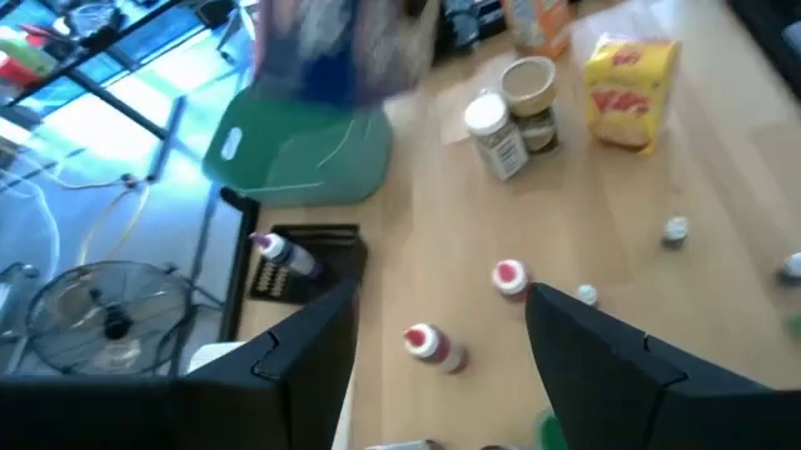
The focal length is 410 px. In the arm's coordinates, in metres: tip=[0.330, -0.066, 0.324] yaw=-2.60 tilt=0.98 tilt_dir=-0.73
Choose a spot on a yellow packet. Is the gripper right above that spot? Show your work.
Yellow packet: at (630, 66)
Spot straight below the gripper: (566, 430)
Gap right in the picture ≈ 0.128 m
Gap up in the picture ≈ 0.278 m
Picture right, in the arm's axes = (cos(yaw), sin(yaw)) = (cos(-2.60), sin(-2.60)) = (-0.857, -0.516)
Picture up, in the arm's axes = (-sin(yaw), cos(yaw)) = (0.516, -0.857)
Move = gap right · picture right + gap up · picture up = 0.128 · (-0.857, -0.516) + 0.278 · (0.516, -0.857) = (0.034, -0.304) m
New position = tip + move = (0.330, -0.066) + (0.034, -0.304) = (0.364, -0.370) m
Length of the move = √(0.034² + (-0.304)²) = 0.306 m
Lined up (within 0.02 m)? 0.306 ≥ 0.02, so no
